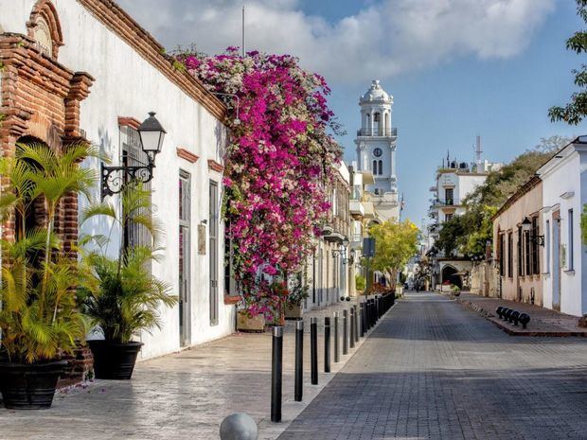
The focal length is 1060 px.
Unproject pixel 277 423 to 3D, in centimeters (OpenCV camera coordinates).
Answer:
(-14, 187, 977)

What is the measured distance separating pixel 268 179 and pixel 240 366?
28.6 feet

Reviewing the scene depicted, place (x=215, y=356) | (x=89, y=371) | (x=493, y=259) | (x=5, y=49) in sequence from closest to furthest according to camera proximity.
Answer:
1. (x=5, y=49)
2. (x=89, y=371)
3. (x=215, y=356)
4. (x=493, y=259)

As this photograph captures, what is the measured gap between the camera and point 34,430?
8984mm

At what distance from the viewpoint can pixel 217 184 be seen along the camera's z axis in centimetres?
2270

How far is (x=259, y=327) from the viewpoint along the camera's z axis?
79.8 ft

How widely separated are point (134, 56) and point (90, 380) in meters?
5.50

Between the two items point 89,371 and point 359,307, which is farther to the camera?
point 359,307

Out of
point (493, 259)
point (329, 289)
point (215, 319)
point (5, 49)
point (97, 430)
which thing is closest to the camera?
point (97, 430)

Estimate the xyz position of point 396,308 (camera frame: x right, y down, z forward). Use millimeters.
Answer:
(4750, 4071, 49125)

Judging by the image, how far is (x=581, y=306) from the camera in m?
31.7

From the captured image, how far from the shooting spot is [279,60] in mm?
25141

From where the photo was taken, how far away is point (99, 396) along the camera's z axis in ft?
37.6

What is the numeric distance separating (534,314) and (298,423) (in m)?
25.1

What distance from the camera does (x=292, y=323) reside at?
29969mm

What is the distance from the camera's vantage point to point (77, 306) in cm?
1252

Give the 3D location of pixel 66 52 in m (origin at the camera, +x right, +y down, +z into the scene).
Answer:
(-2.79, -2.06, 13.09)

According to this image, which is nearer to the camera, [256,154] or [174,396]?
[174,396]

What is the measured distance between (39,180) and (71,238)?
8.23 feet

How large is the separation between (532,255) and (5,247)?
3673 centimetres

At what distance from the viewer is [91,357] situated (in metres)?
13.2

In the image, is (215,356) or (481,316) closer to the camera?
(215,356)

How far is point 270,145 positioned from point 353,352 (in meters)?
6.39
